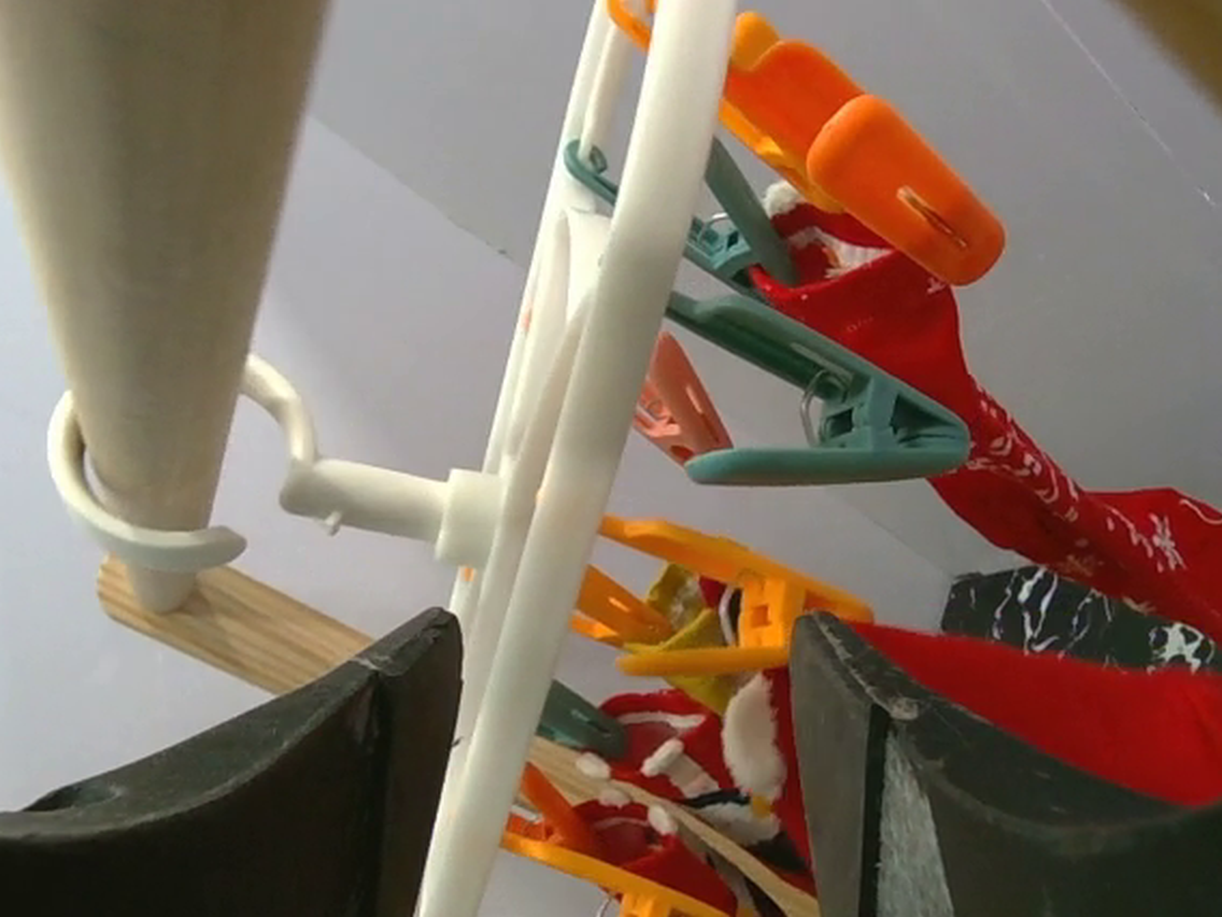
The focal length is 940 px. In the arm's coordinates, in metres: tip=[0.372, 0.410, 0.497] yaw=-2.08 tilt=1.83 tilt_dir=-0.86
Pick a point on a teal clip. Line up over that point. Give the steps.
Teal clip: at (885, 435)
Where the gripper would land: (619, 632)
Gap right in the image ≈ 0.044 m
Gap up in the image ≈ 0.047 m
Image right, in the arm's axes = (cos(yaw), sin(yaw)) = (cos(-2.08), sin(-2.08)) = (-0.487, -0.873)
Image up, in the arm's axes = (-sin(yaw), cos(yaw)) = (0.873, -0.487)
Move = gap right · image right + gap up · image up = 0.044 · (-0.487, -0.873) + 0.047 · (0.873, -0.487) = (0.020, -0.061) m
New position = tip + move = (0.372, 0.410) + (0.020, -0.061) = (0.392, 0.349) m
Length of the move = √(0.020² + (-0.061)²) = 0.064 m
Lined up already (within 0.02 m)? 0.064 ≥ 0.02, so no
